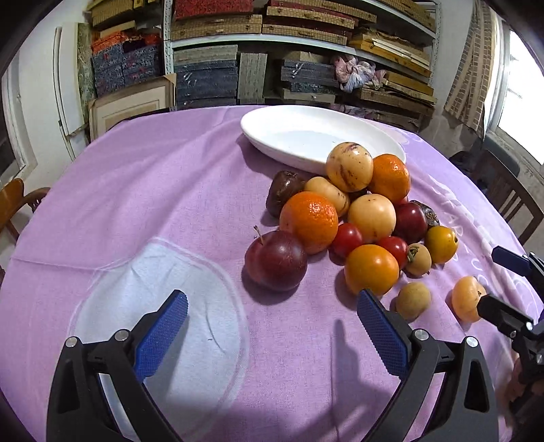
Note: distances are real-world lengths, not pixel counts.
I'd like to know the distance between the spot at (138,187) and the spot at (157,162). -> 0.058 m.
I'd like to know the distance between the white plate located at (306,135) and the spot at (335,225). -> 0.239 m.
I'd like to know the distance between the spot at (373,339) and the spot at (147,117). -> 0.647 m.
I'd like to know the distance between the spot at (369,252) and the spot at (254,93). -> 1.354 m.
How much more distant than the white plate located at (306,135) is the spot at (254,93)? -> 0.795 m.
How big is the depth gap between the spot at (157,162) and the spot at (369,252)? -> 0.125 m.
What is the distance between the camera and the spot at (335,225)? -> 0.152 m.
